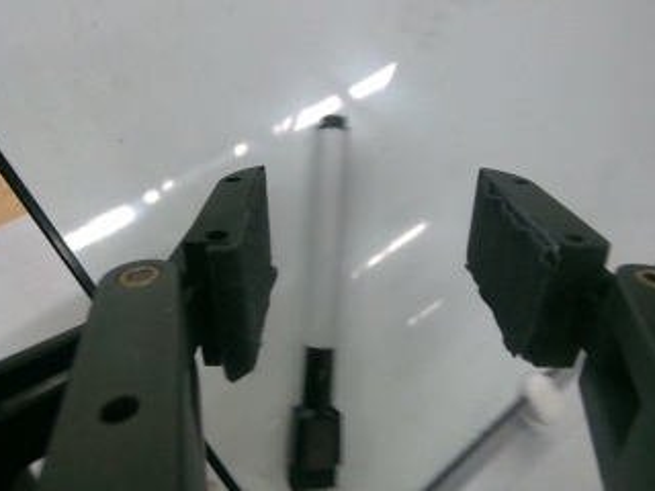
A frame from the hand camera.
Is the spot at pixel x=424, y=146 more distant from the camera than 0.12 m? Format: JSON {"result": true}
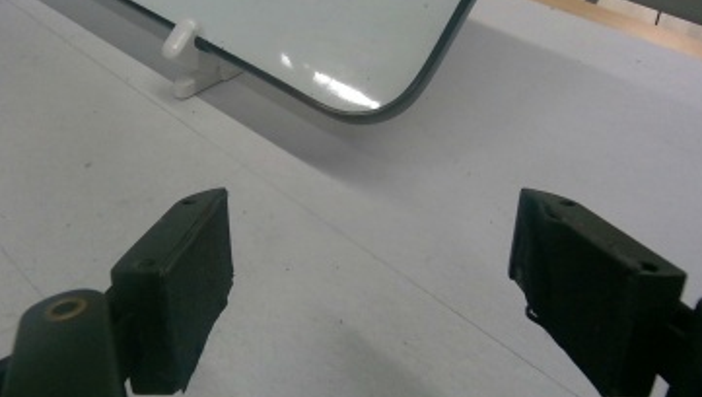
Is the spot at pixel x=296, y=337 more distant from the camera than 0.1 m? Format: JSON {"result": true}
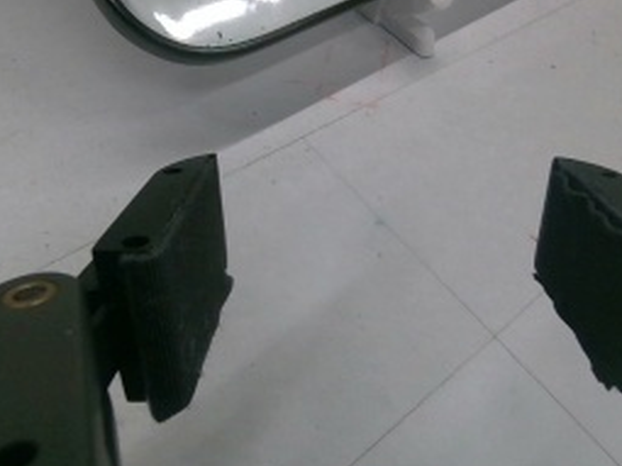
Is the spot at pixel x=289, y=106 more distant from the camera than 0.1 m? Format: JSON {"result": true}
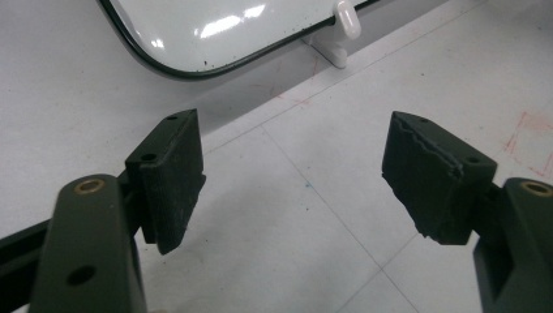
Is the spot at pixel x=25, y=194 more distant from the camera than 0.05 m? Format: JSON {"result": true}
